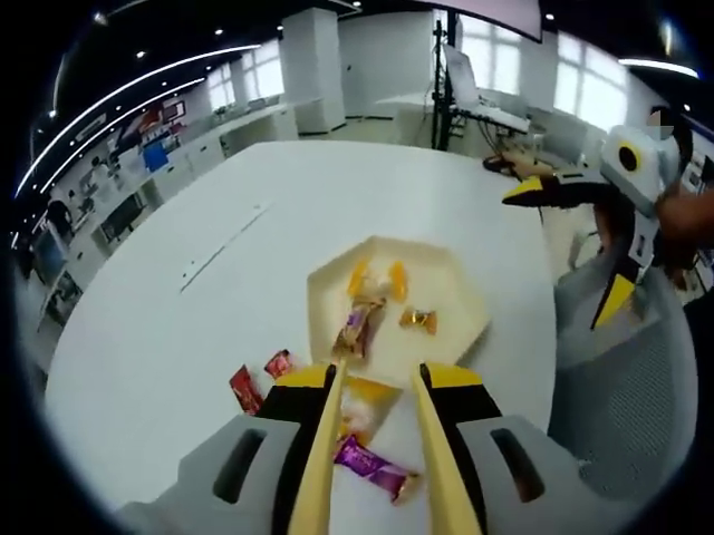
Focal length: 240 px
> How far is the surface at (359, 247) from where the picture was taken, in m?
Approximately 0.325 m.
> How far are the surface at (204, 381) and the surface at (231, 89) from each other, in m?
Approximately 6.284 m.
> Find out if the surface at (204, 381) is farther than 0.1 m from the camera
Return a boolean.
True
> i need the depth for the surface at (181, 230)
(in m)
Approximately 0.466 m.
> Depth estimate for the surface at (221, 241), please. (in m)
Approximately 0.411 m.
> Depth-wise, the surface at (374, 65) or the surface at (571, 227): which comes first?
The surface at (571, 227).
